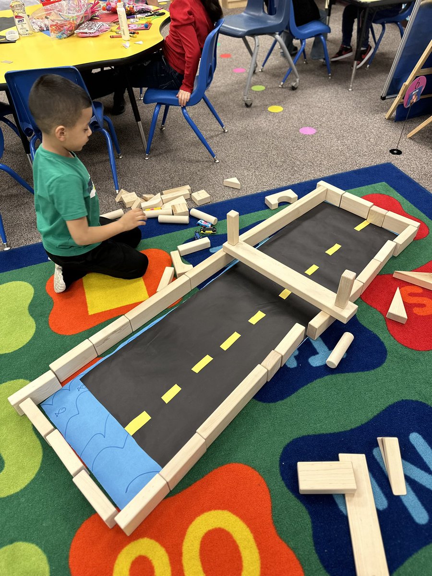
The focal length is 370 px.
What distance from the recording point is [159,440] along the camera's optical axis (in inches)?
54.5

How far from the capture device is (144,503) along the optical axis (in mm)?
1174

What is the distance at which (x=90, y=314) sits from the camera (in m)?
1.90

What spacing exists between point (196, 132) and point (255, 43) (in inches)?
58.5

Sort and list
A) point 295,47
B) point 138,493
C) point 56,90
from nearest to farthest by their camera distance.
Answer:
point 138,493, point 56,90, point 295,47

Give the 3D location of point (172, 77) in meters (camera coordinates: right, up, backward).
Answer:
(-0.33, 1.61, -2.83)

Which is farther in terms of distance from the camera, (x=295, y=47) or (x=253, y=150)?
(x=295, y=47)

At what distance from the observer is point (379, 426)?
4.73 feet

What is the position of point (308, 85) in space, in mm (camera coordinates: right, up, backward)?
(992, 2177, -3967)

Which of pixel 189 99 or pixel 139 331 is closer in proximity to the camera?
pixel 139 331

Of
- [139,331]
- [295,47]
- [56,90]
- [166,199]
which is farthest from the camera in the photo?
[295,47]

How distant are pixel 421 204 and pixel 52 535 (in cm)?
264

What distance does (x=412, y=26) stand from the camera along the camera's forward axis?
116 inches

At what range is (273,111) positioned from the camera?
359 cm

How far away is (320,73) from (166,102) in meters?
2.38

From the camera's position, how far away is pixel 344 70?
4.20 metres

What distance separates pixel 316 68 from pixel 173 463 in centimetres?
455

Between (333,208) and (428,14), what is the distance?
1986 millimetres

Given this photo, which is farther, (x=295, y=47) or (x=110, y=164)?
(x=295, y=47)

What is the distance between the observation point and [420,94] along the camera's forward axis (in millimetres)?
2938

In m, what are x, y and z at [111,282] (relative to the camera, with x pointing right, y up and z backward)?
(-0.58, 0.03, -2.05)

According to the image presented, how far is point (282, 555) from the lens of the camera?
46.1 inches

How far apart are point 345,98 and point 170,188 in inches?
87.8
